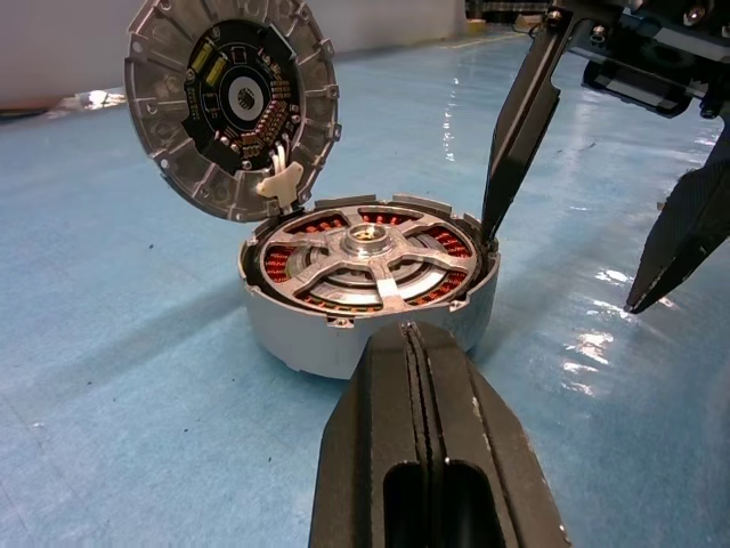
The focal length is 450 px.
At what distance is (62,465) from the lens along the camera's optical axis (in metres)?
0.130

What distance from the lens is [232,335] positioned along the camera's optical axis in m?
0.176

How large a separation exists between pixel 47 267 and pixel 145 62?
0.142 meters

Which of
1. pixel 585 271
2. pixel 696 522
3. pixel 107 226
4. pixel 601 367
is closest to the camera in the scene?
pixel 696 522

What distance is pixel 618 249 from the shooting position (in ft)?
0.737

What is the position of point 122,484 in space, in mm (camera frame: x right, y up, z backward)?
(-68, -59, -125)

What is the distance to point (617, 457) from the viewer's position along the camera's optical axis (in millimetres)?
132

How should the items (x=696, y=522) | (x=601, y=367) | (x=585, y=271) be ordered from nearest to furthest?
(x=696, y=522), (x=601, y=367), (x=585, y=271)

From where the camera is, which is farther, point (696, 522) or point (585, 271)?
point (585, 271)

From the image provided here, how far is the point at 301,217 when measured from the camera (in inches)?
7.11

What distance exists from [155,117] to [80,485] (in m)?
0.111

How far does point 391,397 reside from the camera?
70 millimetres

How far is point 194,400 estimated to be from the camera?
0.493 ft

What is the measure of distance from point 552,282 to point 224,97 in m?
0.155

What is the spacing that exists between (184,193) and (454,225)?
0.099m

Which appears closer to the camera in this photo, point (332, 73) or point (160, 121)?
point (160, 121)

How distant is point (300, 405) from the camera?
148 millimetres

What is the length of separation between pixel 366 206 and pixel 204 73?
0.260ft

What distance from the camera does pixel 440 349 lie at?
8.3cm

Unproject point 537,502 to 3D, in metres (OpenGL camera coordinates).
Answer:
(0.022, -0.029, -0.057)

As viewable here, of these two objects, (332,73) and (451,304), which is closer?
(451,304)

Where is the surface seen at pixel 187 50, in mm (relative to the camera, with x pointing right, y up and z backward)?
(-56, 71, -140)

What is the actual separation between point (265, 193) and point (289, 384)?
0.235 ft
